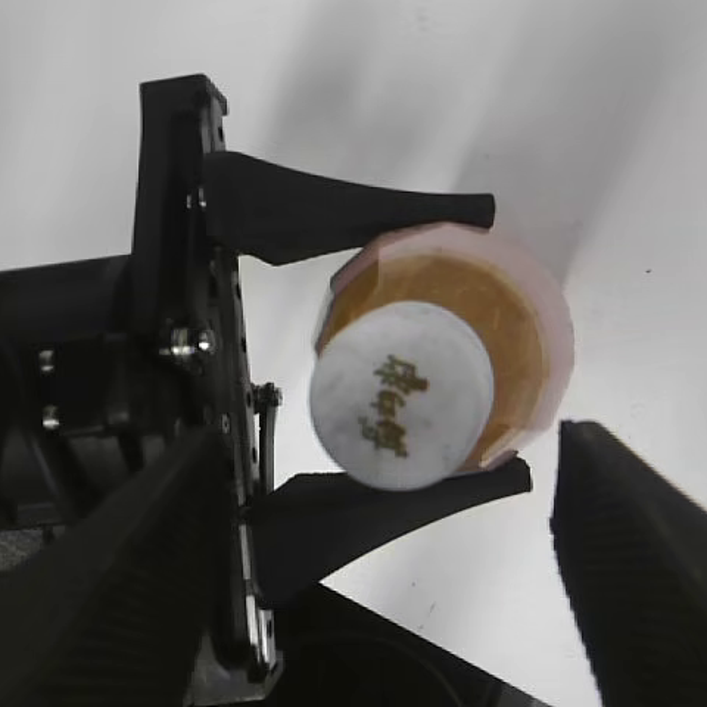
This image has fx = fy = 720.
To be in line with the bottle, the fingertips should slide 0.9 cm to the right.
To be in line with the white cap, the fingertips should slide 0.2 cm to the right.
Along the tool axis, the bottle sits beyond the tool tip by 0.5 cm.
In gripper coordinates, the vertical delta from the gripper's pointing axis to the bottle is 2.3 cm up.
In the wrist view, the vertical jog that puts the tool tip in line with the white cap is 1.8 cm up.
